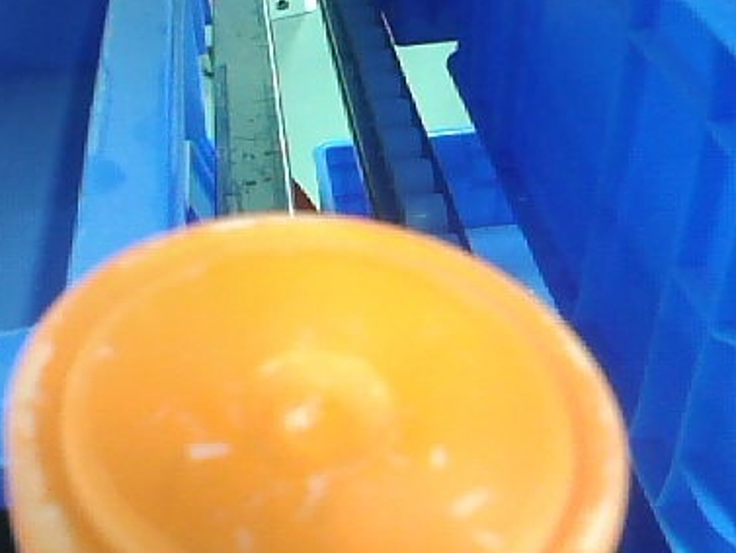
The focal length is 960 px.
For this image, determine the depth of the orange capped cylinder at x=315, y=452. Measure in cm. Around 7.3 cm
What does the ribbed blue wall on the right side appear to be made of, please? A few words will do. Blue molded plastic
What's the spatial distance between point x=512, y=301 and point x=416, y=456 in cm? Around 1.9 cm
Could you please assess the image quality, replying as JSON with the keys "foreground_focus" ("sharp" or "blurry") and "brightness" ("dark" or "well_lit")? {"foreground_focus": "blurry", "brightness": "well_lit"}
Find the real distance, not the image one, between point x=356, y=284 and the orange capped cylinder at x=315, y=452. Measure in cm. Around 1.7 cm
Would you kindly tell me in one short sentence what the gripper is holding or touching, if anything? No gripper fingers are visible, but a round orange object is right in front of the camera and may be held or touched.
